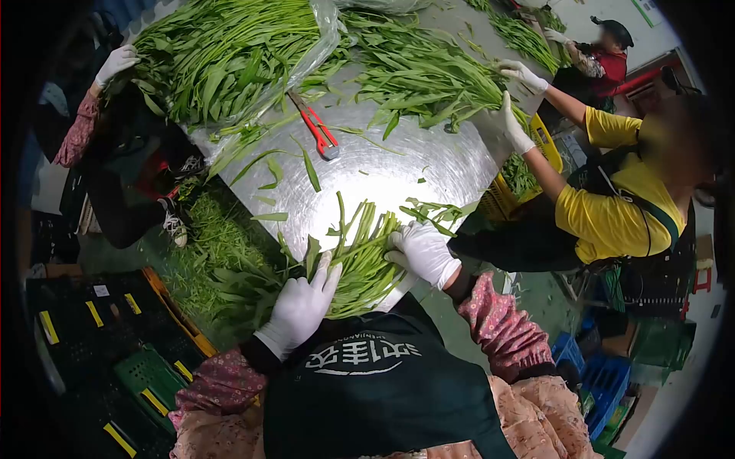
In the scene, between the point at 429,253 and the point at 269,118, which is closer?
the point at 429,253

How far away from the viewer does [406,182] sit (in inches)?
19.52

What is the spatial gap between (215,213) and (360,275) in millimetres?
904

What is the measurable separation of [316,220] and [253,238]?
644mm

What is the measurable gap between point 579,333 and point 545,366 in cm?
276.1

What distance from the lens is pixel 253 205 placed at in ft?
1.382

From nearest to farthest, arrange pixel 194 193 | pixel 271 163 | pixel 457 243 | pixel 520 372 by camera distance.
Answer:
pixel 520 372
pixel 271 163
pixel 194 193
pixel 457 243

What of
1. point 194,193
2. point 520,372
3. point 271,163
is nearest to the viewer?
point 520,372

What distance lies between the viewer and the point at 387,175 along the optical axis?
1.601 feet

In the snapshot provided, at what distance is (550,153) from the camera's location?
3.204 feet

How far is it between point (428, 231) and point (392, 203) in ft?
0.414

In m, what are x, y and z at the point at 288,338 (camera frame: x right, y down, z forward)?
(-0.124, 0.155, 0.296)

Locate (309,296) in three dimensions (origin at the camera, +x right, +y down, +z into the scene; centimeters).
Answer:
(-9.9, 10.2, 33.9)

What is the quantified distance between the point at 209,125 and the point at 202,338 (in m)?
1.073

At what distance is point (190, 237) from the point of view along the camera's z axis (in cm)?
80.0

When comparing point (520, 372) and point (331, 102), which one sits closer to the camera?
point (520, 372)

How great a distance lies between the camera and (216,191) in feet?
3.001

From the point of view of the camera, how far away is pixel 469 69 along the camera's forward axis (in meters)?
0.418

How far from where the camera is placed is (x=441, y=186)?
0.512 m

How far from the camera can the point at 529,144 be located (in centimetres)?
45.5

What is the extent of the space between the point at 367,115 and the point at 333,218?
0.821 ft

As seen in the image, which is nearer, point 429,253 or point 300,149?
point 429,253

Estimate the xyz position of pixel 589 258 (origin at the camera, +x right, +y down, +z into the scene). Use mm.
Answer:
(589, 77, 436)
